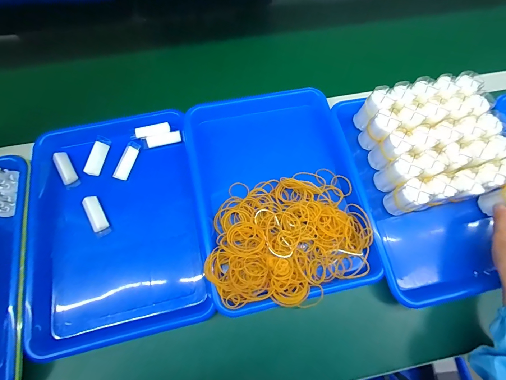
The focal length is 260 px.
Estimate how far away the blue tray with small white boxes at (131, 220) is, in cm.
39.5
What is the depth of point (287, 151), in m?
0.386
